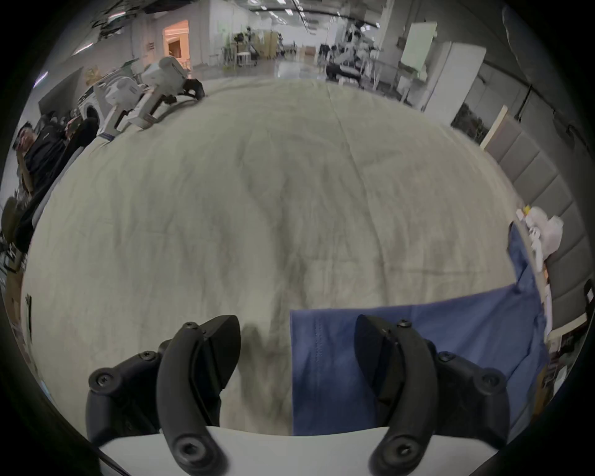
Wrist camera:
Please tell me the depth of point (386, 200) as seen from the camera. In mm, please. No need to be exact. 185 mm
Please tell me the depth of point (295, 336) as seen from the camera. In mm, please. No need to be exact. 110 mm
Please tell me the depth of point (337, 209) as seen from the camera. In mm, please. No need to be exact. 169 mm
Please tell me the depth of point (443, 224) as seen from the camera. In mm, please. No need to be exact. 182 mm
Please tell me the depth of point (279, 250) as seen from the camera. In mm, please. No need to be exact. 141 mm
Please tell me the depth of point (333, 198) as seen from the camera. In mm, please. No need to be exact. 176 mm
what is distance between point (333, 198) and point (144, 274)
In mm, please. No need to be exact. 198 mm
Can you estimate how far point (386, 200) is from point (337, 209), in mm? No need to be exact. 67 mm
